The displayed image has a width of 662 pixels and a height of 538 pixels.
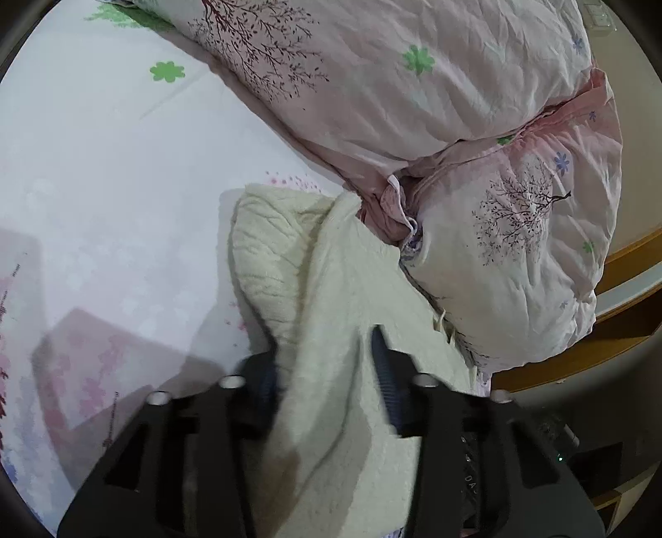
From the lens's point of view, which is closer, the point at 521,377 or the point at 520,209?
the point at 520,209

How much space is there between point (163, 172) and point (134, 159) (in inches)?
0.69

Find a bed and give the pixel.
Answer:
(103, 198)

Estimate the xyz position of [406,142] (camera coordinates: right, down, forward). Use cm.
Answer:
(6.6, -10.7, 19.2)

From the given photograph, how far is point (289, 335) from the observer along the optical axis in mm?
108

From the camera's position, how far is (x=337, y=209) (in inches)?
5.98

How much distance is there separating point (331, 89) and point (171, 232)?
0.13 meters

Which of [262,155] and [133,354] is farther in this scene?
[262,155]

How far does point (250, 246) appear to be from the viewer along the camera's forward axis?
4.62 inches

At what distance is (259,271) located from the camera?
0.12 m

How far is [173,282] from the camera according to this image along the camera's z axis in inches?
3.62

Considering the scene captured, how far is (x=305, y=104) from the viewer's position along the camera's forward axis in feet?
0.50

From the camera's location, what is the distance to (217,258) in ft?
0.37

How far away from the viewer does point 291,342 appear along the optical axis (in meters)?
0.11

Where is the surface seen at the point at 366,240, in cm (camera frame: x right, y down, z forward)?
(3.2, -2.3, 21.2)

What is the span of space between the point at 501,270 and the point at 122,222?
0.33 meters

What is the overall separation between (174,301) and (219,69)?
0.554 ft

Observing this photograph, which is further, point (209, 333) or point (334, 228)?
point (334, 228)
